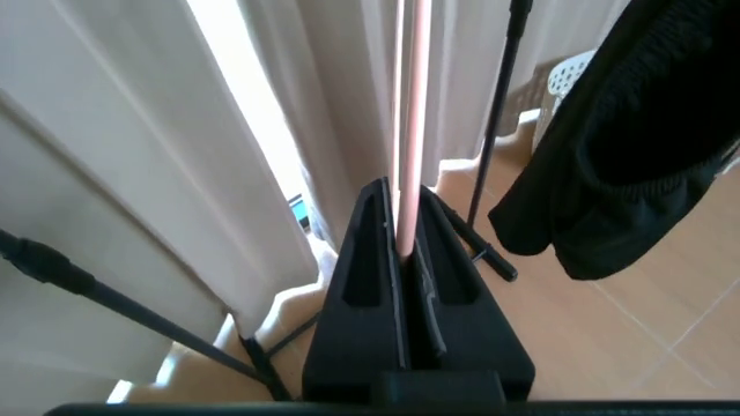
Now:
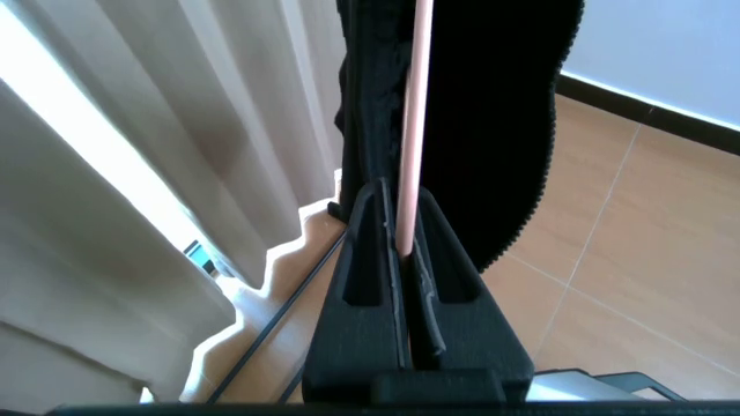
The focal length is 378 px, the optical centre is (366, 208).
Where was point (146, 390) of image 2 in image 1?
[230, 316]
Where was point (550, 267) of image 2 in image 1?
[653, 322]
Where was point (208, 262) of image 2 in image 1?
[305, 218]
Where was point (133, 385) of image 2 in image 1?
[222, 309]
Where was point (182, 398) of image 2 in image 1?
[257, 334]
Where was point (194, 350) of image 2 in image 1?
[276, 295]
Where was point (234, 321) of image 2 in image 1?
[315, 280]
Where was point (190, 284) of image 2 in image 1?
[287, 233]
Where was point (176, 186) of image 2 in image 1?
[303, 148]
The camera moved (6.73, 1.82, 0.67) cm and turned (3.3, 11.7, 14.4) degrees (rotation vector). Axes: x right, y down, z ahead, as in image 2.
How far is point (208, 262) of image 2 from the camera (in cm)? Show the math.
In image 1: (305, 218)
Lens distortion: small
Corrected for the turn = (305, 218) rotated by (-3.3, -11.7, -14.4) degrees = (230, 267)
Disparity in x = 230 - 208 = 22 px
Pixels from centre = 230 - 366 = -136 px
Depth = (focal length · move right - pixels from centre · move ahead) / disparity = (378 · 6.73 - (-136) · 0.67) / 22 = (2543.94 - (-91.12)) / 22 = 2635.06 / 22 = 119.8 cm
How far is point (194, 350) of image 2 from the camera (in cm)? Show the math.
In image 1: (276, 295)
Lens distortion: small
Corrected for the turn = (276, 295) rotated by (-3.3, -11.7, -14.4) degrees = (218, 357)
Disparity in x = 218 - 194 = 24 px
Pixels from centre = 218 - 366 = -148 px
Depth = (focal length · move right - pixels from centre · move ahead) / disparity = (378 · 6.73 - (-148) · 0.67) / 24 = (2543.94 - (-99.16)) / 24 = 2643.1 / 24 = 110.1 cm
